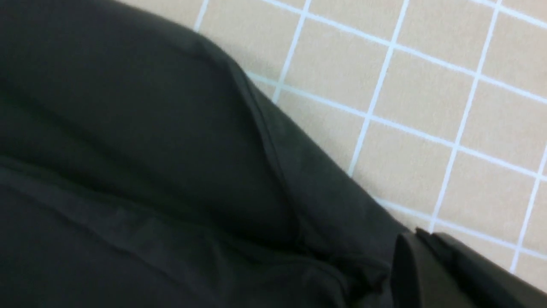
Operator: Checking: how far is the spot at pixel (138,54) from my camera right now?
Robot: I'd say 0.189 meters.
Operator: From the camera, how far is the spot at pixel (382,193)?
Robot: About 0.196 meters.
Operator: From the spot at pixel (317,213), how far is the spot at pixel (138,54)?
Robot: Straight line: 0.115 meters.
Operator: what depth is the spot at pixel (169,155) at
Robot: Its depth is about 0.187 meters.
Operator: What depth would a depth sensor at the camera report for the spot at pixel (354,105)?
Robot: It's roughly 0.197 meters from the lens.
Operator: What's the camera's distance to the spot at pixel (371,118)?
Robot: Estimated at 0.197 meters.
